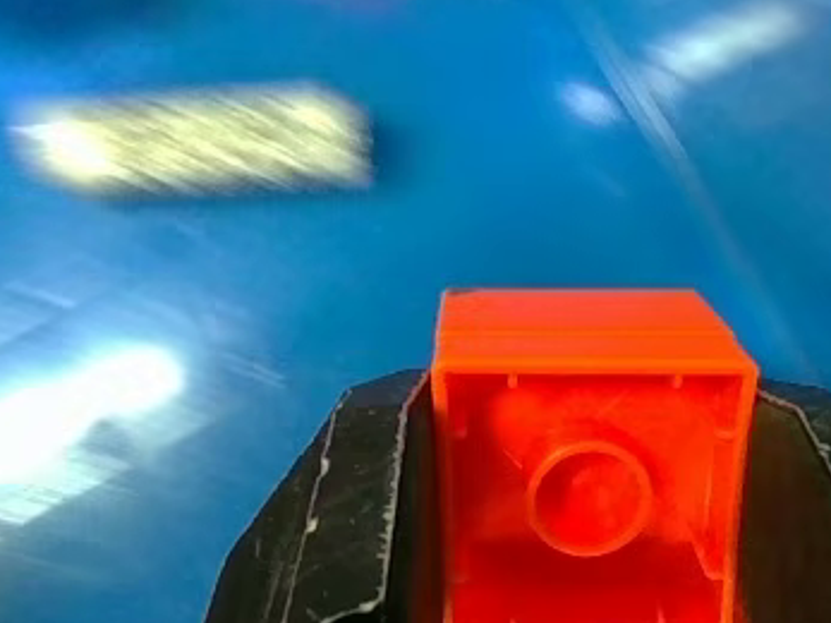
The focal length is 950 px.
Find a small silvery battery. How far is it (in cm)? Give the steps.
Position in the image: (190, 142)
Edges: (23, 155), (367, 131)
Size in the image = √((367 − 23)² + (155 − 131)²) = 345 px
Actual size ≈ 5.2 cm
Distance from the camera = focal length × actual size / size in the image = 950 × 5.2 / 345 = 14.3 cm
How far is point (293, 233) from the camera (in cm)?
14.1
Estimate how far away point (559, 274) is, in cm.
14.1
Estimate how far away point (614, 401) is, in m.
0.10
